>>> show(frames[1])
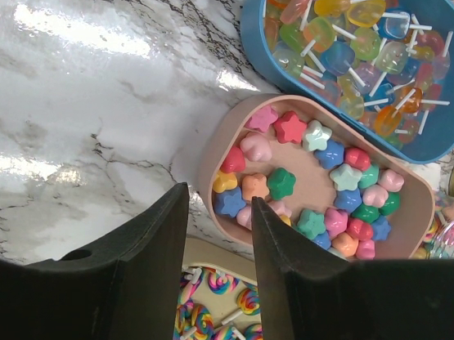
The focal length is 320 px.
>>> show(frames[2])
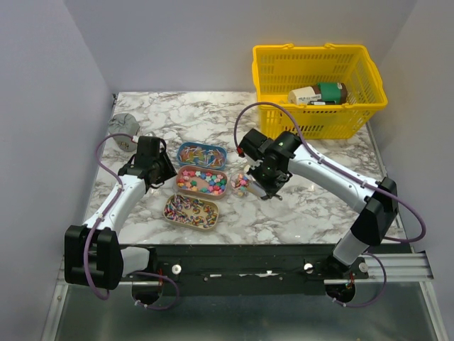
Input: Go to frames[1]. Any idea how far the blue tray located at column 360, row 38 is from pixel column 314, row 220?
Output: 13.7 centimeters.
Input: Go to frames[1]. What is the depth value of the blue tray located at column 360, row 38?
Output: 21.7 centimeters.
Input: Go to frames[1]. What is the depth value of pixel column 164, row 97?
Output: 21.1 centimeters.
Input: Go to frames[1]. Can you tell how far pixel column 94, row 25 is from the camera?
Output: 18.8 centimeters.
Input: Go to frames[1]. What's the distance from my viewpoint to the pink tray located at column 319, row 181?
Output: 25.7 centimeters.
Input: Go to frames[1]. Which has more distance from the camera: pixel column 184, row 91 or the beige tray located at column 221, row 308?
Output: The beige tray located at column 221, row 308.
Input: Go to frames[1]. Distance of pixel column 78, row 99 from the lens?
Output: 19.6 centimeters.
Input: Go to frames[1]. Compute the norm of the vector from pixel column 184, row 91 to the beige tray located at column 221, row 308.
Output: 17.6 centimeters.
